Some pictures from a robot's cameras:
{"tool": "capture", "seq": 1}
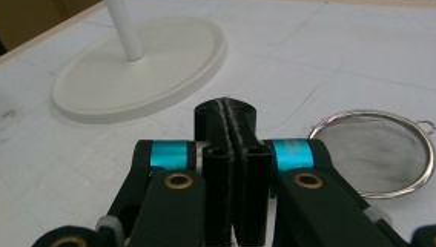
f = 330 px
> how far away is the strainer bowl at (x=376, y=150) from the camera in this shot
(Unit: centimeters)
Roughly 22.4 centimeters.
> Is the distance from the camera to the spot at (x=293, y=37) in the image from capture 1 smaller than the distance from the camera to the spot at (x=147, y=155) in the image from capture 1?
no
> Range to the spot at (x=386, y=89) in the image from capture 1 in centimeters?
Looks like 26.7 centimeters.
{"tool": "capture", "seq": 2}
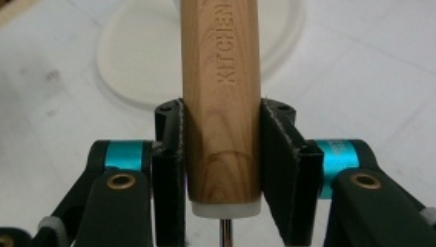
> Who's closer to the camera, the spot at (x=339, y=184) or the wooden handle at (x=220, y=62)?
The spot at (x=339, y=184), by the look of it.
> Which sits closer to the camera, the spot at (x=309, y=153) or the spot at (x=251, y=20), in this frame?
The spot at (x=309, y=153) is in front.
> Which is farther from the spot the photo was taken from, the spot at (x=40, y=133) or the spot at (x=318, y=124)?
The spot at (x=40, y=133) is further.
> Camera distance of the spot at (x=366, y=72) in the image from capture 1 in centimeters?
It's roughly 28.7 centimeters from the lens.
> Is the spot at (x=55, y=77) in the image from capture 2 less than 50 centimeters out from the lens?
yes
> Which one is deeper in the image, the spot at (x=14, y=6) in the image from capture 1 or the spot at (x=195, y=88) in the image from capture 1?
It would be the spot at (x=14, y=6) in the image from capture 1.
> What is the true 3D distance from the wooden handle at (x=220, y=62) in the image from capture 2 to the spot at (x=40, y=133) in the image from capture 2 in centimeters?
About 26.7 centimeters.
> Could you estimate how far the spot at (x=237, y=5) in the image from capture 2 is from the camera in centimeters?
10.5 centimeters or so.
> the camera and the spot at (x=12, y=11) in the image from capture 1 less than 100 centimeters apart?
no
